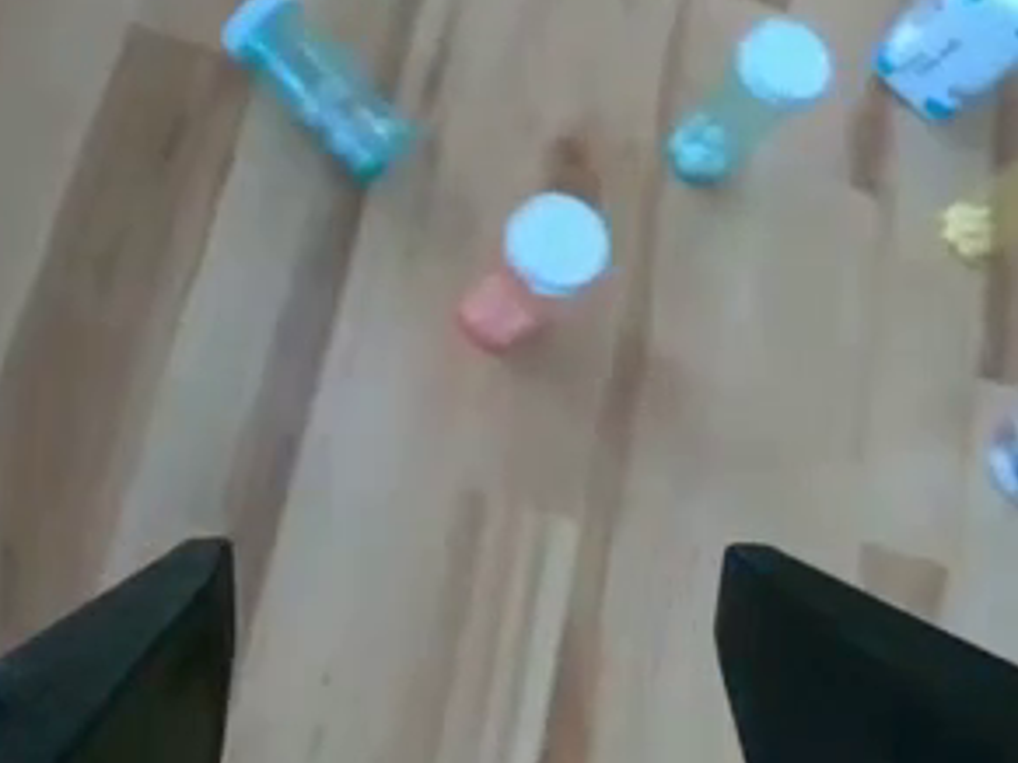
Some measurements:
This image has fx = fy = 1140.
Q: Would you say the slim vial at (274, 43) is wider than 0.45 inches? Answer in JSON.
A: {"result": true}
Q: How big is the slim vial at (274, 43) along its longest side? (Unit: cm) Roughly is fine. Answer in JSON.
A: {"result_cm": 7}
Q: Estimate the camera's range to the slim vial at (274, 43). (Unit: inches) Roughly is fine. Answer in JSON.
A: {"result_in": 14}
